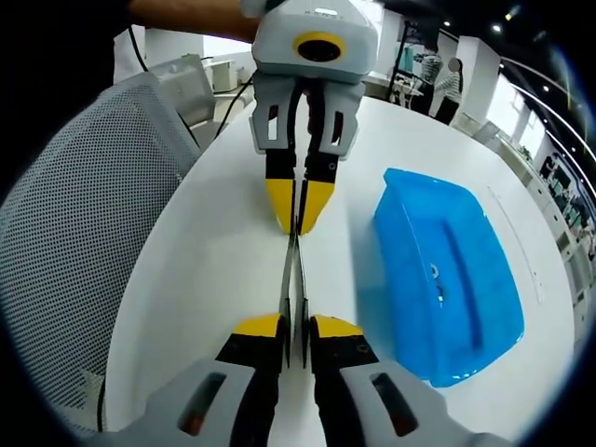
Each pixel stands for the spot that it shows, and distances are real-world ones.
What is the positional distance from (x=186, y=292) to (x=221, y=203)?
94 millimetres

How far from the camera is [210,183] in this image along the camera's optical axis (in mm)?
201

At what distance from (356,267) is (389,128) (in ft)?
1.20

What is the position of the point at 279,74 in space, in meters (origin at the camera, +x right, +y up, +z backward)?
(-0.014, 0.108, -0.107)

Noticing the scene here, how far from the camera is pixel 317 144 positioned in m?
0.13

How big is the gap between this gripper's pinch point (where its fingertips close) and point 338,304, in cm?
2.6

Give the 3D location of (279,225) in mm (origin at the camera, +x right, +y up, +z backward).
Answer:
(-17, 2, -172)

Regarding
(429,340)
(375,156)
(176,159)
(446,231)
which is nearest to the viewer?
(429,340)

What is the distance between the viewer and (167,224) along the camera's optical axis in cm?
16.1

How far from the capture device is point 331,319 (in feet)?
0.33

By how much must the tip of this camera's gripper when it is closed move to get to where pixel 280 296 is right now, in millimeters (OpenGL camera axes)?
(-17, 14, -7)

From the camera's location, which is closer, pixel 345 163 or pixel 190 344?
pixel 190 344

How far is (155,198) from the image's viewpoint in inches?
7.53

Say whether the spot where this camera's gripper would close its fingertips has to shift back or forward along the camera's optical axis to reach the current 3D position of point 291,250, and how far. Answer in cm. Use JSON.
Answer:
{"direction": "forward", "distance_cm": 3.2}

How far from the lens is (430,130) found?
439 mm

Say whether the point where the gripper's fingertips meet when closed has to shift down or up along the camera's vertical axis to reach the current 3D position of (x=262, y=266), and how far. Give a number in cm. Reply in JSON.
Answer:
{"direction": "up", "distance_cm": 3.2}

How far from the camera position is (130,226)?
0.16 m

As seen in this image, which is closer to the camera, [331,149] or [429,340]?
[429,340]

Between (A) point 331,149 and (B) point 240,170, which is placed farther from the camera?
(B) point 240,170

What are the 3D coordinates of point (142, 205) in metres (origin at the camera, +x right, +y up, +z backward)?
(-0.182, 0.026, -0.174)

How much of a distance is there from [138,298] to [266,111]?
0.581 feet

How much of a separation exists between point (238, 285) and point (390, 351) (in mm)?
121

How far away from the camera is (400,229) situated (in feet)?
0.43

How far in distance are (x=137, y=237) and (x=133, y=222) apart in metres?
0.02

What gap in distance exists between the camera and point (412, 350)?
0.291 feet

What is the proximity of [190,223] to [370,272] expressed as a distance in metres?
0.17

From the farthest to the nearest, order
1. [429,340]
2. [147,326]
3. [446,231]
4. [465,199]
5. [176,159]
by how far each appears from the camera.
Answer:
[176,159], [446,231], [465,199], [147,326], [429,340]
